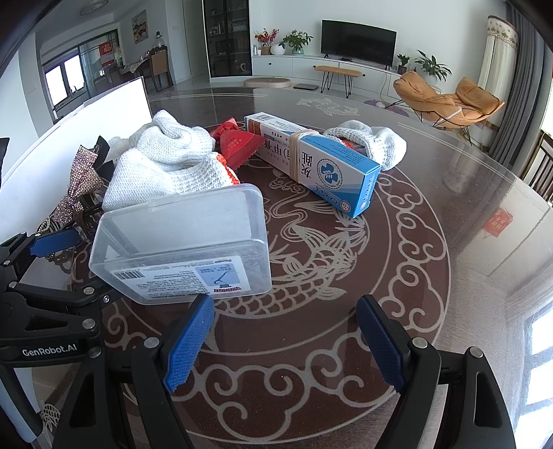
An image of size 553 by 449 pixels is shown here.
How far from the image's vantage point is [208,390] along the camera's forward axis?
84 millimetres

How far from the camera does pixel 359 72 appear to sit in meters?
1.832

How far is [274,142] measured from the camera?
0.586ft

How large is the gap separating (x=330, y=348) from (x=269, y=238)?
0.082 meters

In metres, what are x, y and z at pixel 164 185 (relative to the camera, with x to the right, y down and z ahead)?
(-0.064, -0.023, 0.112)

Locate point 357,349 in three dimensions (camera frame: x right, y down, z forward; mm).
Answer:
(43, 66, 96)

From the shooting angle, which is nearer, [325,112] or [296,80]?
[325,112]

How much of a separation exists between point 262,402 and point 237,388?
15 mm

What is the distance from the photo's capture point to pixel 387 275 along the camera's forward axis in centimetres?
12.5

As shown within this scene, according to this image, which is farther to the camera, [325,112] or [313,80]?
[313,80]

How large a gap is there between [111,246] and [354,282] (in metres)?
0.133

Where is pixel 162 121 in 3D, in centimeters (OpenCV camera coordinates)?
(-8.2, -7.5, 12.9)

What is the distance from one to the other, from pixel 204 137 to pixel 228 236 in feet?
0.399

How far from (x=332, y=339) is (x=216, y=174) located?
0.382 feet

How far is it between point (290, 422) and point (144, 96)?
1.534 ft

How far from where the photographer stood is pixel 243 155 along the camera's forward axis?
6.78 inches

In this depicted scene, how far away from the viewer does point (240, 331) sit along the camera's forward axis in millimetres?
107

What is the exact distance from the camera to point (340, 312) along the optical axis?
112 mm

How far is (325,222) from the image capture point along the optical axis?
156 millimetres

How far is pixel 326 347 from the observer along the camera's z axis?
9.9cm

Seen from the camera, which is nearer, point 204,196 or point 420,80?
point 204,196

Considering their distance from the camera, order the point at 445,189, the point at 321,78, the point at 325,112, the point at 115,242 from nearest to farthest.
1. the point at 115,242
2. the point at 445,189
3. the point at 325,112
4. the point at 321,78

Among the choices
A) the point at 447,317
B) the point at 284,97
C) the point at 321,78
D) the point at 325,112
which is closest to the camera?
the point at 447,317
